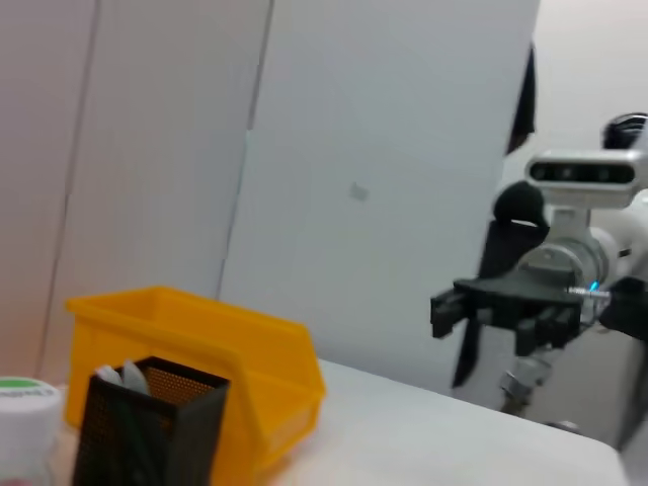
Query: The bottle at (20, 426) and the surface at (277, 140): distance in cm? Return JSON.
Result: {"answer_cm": 81.1}
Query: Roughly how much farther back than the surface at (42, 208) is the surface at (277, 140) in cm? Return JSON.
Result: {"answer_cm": 38.7}
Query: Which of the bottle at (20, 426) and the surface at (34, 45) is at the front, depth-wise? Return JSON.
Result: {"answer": "bottle at (20, 426)"}
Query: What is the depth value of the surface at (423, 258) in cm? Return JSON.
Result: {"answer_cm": 95.2}
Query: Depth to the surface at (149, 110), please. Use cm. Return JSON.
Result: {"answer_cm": 71.3}
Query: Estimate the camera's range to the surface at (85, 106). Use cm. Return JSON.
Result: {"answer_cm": 61.1}
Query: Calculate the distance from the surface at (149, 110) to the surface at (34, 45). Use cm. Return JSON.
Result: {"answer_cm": 18.6}
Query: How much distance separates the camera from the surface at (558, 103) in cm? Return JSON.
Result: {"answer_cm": 246.6}
